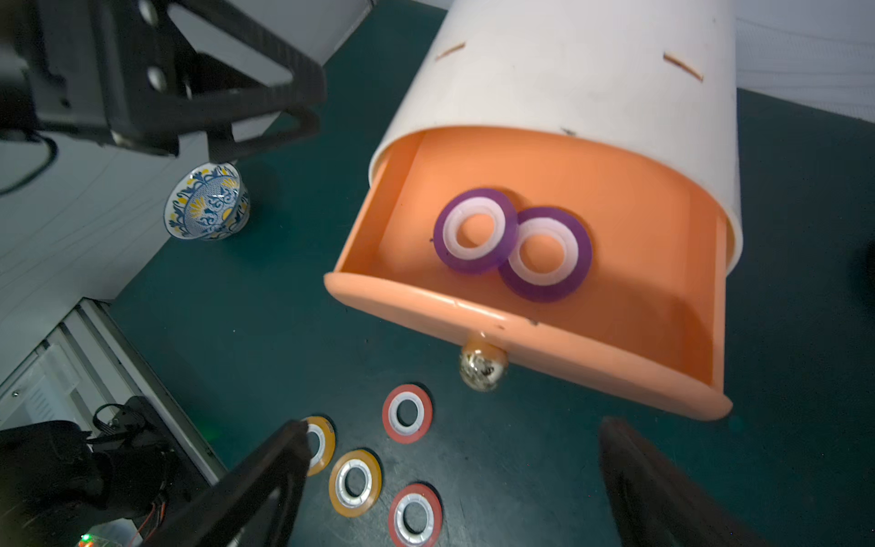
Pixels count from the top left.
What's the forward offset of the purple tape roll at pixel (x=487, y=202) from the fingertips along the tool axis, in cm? 12
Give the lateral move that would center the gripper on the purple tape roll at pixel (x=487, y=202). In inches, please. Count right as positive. +1
